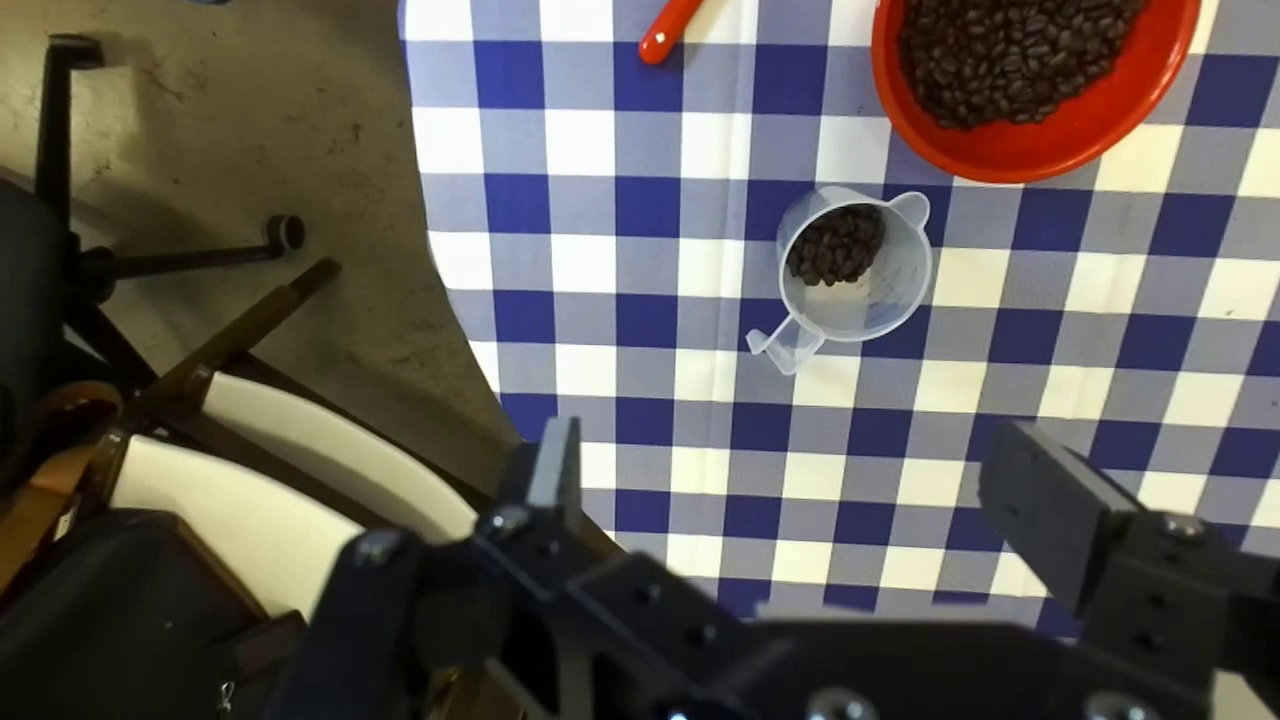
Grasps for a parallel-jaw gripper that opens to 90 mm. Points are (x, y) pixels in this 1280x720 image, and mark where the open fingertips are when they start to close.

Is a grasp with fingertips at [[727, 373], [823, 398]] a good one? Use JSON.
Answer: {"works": false, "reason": "misses"}

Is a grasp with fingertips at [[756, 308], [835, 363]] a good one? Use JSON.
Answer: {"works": true}

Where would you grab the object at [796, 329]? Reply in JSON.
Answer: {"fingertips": [[761, 315], [833, 343]]}

